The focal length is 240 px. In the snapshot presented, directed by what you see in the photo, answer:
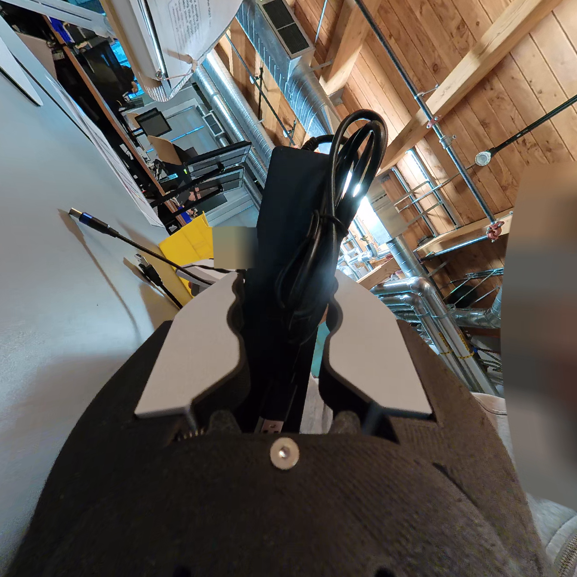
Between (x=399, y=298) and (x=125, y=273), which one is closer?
(x=125, y=273)

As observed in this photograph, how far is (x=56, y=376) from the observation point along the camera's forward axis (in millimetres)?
94

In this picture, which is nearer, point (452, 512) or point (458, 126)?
point (452, 512)

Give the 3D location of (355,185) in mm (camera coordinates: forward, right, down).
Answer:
(114, 31, -48)

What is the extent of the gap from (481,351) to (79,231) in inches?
154.67

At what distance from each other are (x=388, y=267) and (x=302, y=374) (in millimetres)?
3506

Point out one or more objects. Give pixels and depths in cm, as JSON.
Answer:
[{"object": "black USB hub", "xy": [290, 237], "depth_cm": 11.9}]

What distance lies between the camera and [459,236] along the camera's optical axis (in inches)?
101.70

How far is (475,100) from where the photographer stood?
216.0 cm

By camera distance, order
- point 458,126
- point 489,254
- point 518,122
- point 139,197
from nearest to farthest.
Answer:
point 139,197
point 518,122
point 458,126
point 489,254

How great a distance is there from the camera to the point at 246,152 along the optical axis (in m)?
1.21

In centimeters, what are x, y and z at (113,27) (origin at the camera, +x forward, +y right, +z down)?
(25.6, -18.5, -27.6)

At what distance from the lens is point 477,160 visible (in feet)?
7.19

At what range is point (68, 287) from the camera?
0.13 m

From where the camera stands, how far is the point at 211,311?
0.10 meters

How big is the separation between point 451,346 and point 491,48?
2572 mm

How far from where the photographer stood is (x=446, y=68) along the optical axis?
222.0cm

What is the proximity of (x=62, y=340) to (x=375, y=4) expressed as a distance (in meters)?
3.71
